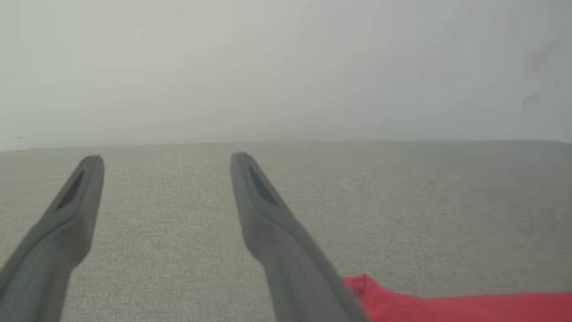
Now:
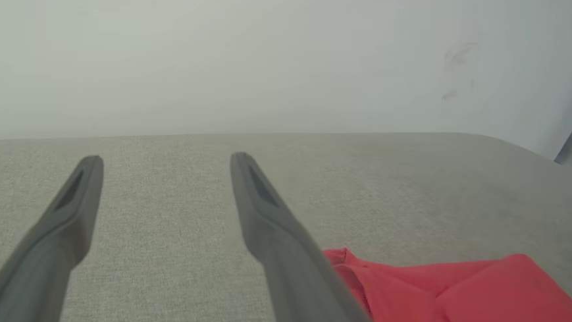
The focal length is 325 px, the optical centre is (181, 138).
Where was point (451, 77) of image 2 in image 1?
[530, 80]
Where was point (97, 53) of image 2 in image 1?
[154, 63]
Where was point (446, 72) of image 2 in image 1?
[525, 75]
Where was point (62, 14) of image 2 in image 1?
[123, 26]
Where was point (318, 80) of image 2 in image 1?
[381, 86]
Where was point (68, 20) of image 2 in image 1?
[128, 32]
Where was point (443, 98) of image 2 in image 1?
[521, 103]
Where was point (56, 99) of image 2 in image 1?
[115, 108]
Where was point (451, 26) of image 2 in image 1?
[529, 24]
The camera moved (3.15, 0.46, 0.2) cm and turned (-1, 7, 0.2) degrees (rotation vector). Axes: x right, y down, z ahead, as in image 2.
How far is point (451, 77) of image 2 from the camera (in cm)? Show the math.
Match in image 1: (530, 80)
Lens distortion: too large to triangulate
Depth ≈ 75.4 cm
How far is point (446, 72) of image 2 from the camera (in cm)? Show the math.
Match in image 1: (525, 75)
Lens distortion: too large to triangulate
Depth ≈ 74.5 cm
